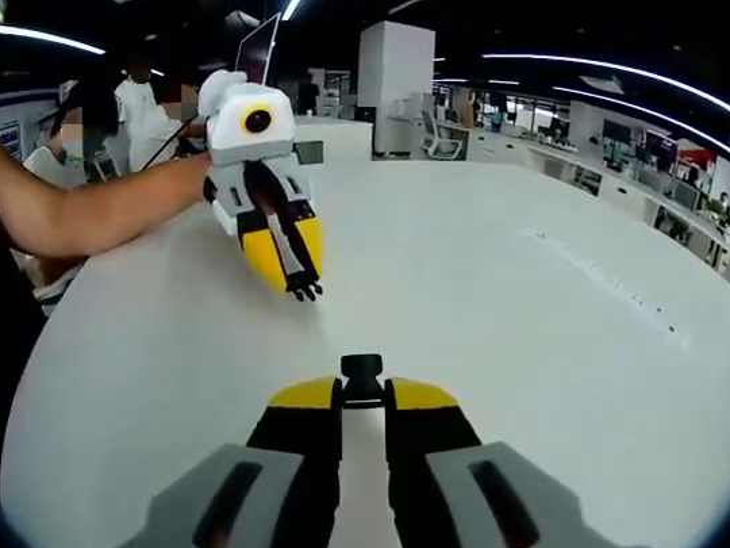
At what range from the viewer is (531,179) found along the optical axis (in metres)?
0.686

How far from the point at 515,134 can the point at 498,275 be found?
3700mm

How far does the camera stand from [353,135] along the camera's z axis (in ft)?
6.431

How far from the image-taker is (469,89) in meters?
4.654

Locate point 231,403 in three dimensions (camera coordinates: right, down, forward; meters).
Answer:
(-0.075, 0.075, 0.138)

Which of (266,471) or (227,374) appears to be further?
(227,374)

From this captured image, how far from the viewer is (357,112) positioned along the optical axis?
445.2 cm

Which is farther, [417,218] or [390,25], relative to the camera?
[390,25]

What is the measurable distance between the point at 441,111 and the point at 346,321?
15.001ft

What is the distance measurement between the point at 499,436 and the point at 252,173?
0.921 feet

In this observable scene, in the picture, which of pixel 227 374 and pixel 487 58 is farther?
pixel 487 58

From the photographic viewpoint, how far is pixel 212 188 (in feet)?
0.729

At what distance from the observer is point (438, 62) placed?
188.05 inches

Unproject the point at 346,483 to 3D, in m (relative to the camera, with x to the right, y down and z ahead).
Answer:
(-0.008, 0.099, 0.107)

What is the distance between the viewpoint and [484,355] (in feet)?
0.577

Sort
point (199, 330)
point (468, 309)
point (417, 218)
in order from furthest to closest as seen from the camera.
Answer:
1. point (417, 218)
2. point (468, 309)
3. point (199, 330)

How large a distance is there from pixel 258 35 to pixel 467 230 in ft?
2.671

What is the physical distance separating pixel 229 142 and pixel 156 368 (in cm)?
18.8

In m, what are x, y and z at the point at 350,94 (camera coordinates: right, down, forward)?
(-0.301, -3.809, 5.181)

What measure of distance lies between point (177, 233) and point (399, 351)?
319 mm

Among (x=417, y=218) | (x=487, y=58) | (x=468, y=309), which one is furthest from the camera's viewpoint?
(x=487, y=58)

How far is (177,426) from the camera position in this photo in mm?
117

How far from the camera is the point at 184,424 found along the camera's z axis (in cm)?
12.0
